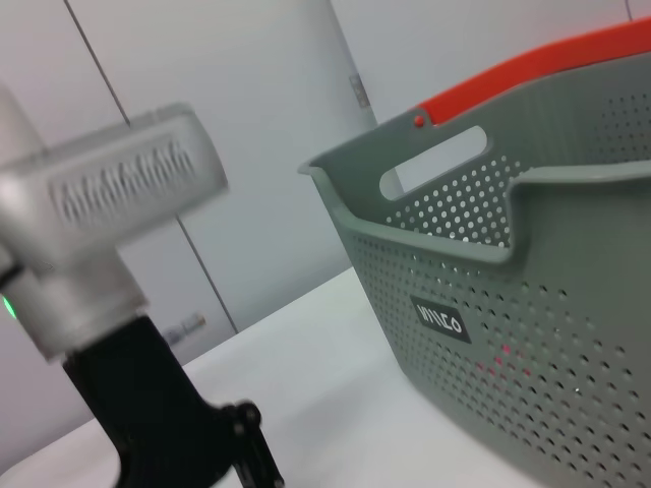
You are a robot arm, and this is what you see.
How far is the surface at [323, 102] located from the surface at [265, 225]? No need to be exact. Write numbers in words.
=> Eighteen centimetres.
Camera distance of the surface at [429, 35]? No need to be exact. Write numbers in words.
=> Sixty-five centimetres.
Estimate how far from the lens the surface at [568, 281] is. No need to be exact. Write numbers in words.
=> Twenty-three centimetres.
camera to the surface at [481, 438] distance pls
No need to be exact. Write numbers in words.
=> Thirty-nine centimetres.
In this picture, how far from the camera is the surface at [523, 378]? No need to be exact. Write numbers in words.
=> Thirty centimetres.
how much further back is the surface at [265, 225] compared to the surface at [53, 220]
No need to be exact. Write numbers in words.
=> Fifty-three centimetres.
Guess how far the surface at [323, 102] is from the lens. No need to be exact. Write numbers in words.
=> Eighty-one centimetres.
